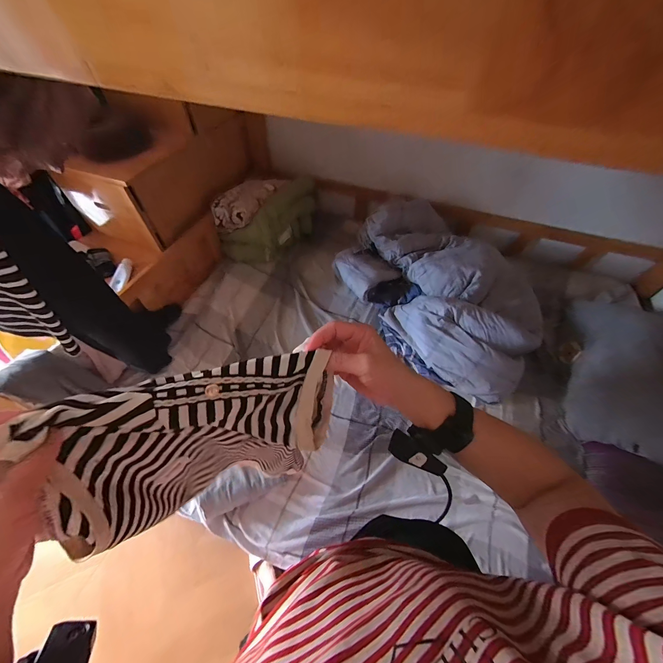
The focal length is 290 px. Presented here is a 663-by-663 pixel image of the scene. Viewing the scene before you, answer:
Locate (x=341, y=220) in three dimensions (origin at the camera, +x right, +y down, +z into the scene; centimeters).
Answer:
(6.2, -66.9, 173.4)

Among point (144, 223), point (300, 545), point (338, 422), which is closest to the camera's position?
point (300, 545)

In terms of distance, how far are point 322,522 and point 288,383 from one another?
71.9 cm

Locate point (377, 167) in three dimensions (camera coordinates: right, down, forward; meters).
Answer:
(0.310, -1.092, 1.919)

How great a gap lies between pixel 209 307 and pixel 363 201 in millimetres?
986

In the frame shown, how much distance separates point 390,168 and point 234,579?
7.500ft

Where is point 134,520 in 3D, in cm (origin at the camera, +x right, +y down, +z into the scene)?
(-19.9, 19.0, 29.0)

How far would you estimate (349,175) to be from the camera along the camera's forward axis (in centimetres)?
208.1

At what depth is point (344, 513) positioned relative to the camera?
83.8 centimetres

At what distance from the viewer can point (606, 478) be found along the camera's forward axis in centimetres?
86.1

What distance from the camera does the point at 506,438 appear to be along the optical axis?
1.063 feet

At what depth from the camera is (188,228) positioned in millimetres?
1240

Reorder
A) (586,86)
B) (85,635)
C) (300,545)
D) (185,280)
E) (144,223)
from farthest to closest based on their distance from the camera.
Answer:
(185,280), (144,223), (300,545), (586,86), (85,635)

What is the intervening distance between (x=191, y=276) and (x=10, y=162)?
0.652m

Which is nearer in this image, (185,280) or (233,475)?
(233,475)

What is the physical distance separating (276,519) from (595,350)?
4.218 feet

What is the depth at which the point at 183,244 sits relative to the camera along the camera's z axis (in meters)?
1.237

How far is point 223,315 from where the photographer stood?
125.3cm

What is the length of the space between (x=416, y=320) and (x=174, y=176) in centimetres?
108.7

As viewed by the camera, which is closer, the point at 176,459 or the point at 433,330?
the point at 176,459

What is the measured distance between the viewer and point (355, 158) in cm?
198.3

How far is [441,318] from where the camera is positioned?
1.052 meters

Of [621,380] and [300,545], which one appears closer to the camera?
[300,545]
